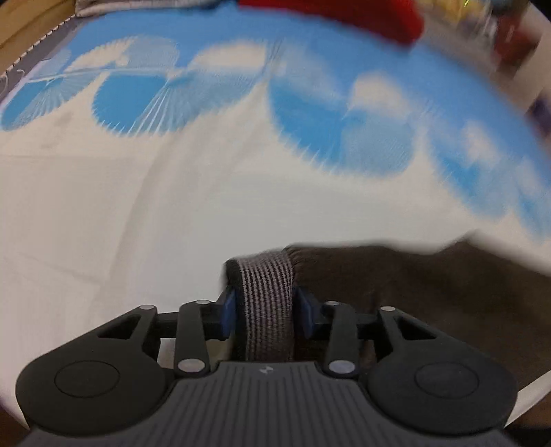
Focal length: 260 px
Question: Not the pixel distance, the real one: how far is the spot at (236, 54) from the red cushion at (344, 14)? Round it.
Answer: Roughly 43 centimetres.

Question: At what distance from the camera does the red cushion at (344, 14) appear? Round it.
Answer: Depth: 52 centimetres.

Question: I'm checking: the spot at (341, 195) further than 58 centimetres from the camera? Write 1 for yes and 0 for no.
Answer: 0

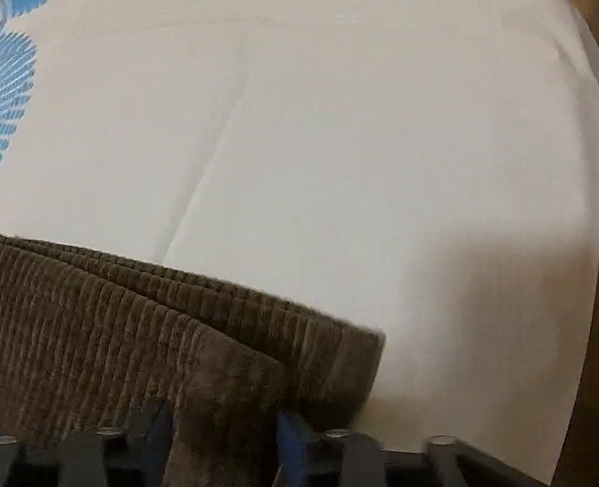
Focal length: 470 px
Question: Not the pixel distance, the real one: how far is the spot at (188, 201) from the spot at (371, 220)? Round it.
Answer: Roughly 9 centimetres.

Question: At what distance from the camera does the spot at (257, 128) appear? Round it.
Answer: Depth: 23 centimetres.

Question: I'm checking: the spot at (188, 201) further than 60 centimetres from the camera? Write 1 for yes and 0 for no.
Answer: 0

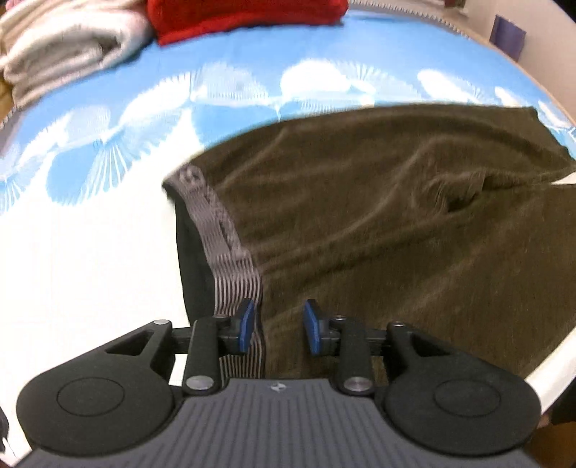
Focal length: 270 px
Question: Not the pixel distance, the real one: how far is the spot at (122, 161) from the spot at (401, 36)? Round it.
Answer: Roughly 89 centimetres.

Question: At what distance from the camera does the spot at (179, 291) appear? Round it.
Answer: Depth: 24 centimetres.

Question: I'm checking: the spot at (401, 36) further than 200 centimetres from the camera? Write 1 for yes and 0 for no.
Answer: 0

